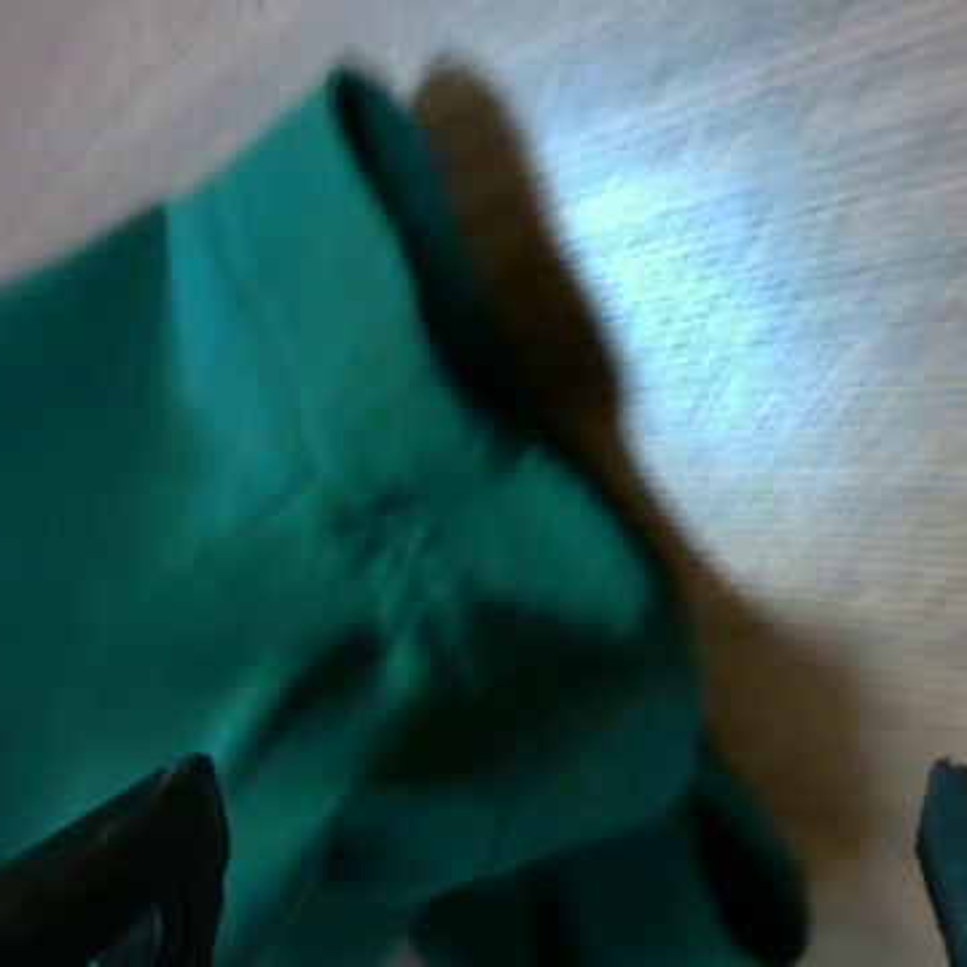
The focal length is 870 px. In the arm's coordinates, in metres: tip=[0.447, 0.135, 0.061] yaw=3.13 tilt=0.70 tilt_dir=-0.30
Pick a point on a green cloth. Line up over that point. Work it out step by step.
Green cloth: at (167, 514)
Going straight down, the gripper lands at: (859, 605)
Offset right in the image ≈ -0.139 m
Offset up in the image ≈ 0.001 m
Image right, in the arm's axes = (cos(yaw), sin(yaw)) = (cos(3.13), sin(3.13)) = (-1.000, 0.012)
Image up, in the arm's axes = (-sin(yaw), cos(yaw)) = (-0.012, -1.000)
Move = offset right × image right + offset up × image up = -0.139 × (-1.000, 0.012) + 0.001 × (-0.012, -1.000) = (0.139, -0.003) m
Target = tip + move = (0.447, 0.135) + (0.139, -0.003) = (0.586, 0.132) m
Distance to move = √(0.139² + (-0.003)²) = 0.139 m
Already lined up (within 0.02 m)? 0.139 ≥ 0.02, so no
